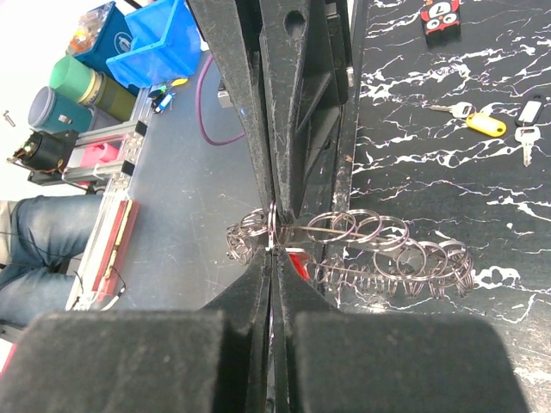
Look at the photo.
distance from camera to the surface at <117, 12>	2.03 m
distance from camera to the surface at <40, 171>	0.93 m
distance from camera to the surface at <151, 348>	0.03 m
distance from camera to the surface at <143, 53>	0.77 m
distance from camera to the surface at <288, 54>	0.13 m
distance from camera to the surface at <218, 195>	0.63 m
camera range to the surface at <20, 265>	0.90 m
